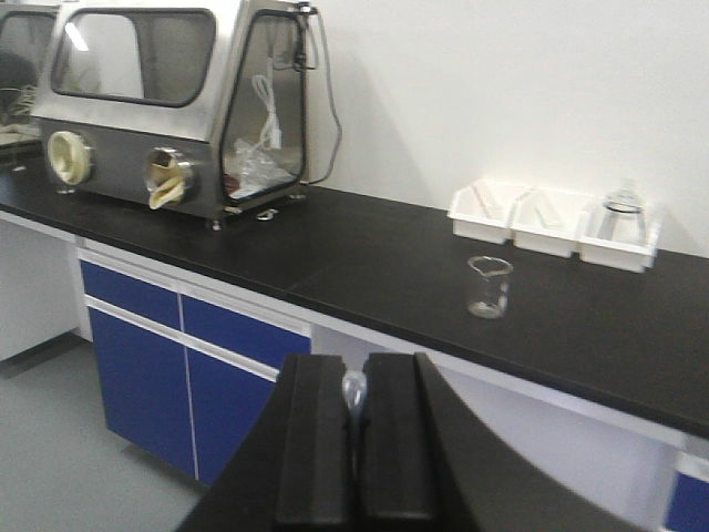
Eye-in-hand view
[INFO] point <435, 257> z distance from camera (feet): 4.2
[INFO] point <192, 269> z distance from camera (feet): 4.0
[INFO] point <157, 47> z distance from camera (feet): 5.1
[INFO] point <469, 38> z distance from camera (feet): 4.9
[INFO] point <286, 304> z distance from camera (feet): 3.6
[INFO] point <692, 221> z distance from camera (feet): 4.4
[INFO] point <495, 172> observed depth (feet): 5.1
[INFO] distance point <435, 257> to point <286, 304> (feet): 1.3
